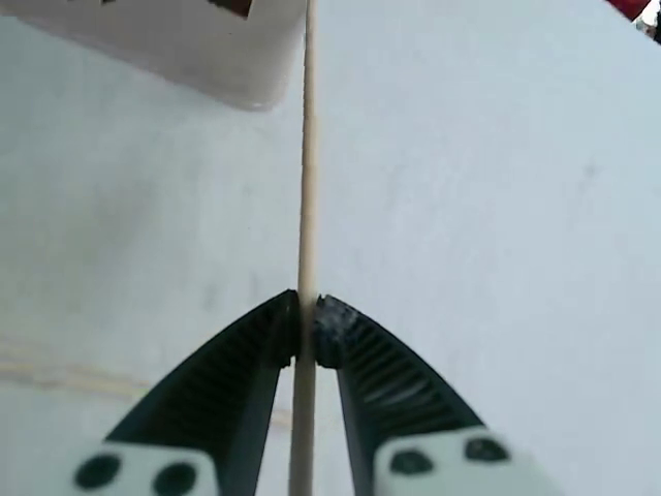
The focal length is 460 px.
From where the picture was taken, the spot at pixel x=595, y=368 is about 11.6 in away.
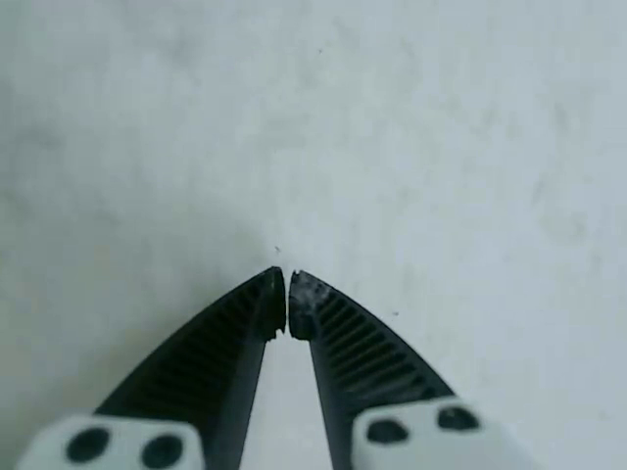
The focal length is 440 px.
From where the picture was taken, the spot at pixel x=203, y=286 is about 5.6 in away.
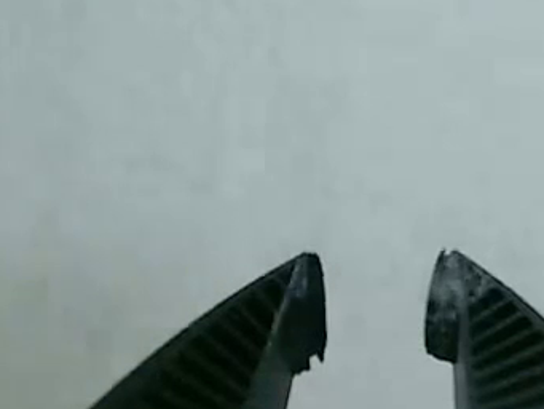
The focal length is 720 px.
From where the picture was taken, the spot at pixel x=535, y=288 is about 9.1 in away.
